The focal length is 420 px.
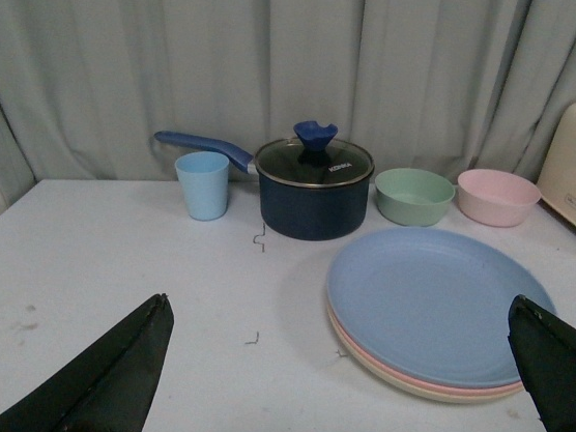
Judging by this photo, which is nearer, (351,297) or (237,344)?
(237,344)

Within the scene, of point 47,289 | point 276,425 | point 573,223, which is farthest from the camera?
point 573,223

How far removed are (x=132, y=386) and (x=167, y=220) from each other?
1.809 feet

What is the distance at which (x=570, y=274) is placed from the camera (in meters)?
0.512

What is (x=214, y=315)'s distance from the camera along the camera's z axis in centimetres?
44.6

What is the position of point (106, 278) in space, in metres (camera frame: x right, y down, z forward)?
(-0.220, 0.075, 0.503)

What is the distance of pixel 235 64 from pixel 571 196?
53.0cm

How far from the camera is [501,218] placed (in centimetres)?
59.7

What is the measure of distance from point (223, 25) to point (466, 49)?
0.346 metres

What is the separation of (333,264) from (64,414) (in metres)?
0.410

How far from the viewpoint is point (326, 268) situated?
51.5cm

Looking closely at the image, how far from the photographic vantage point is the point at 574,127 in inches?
23.43

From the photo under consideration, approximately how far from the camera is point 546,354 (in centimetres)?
8.5

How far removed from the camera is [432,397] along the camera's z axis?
0.343 m

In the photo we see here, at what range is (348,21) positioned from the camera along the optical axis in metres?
0.551

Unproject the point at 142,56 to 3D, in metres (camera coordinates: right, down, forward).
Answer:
(-0.206, -0.226, 0.583)

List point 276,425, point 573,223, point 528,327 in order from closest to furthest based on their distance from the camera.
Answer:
1. point 528,327
2. point 276,425
3. point 573,223

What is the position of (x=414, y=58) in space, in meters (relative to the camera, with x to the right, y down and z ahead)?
(0.179, -0.222, 0.576)

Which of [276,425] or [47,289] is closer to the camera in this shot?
[276,425]

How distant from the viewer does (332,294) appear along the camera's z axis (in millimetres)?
431

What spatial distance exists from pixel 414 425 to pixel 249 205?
401 millimetres

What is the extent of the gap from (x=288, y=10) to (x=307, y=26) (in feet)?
0.105

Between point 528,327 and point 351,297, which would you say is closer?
point 528,327
